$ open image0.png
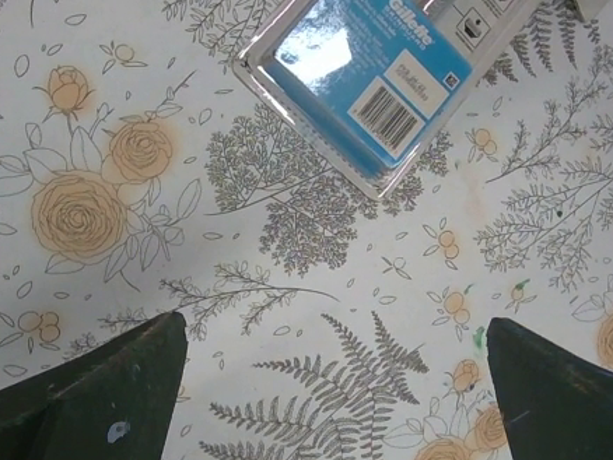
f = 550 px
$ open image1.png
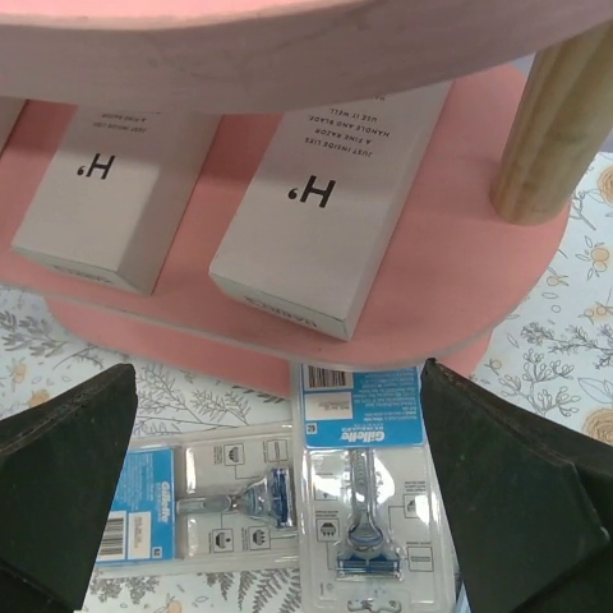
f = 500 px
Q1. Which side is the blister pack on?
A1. left

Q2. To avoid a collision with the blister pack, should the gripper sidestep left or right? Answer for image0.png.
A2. left

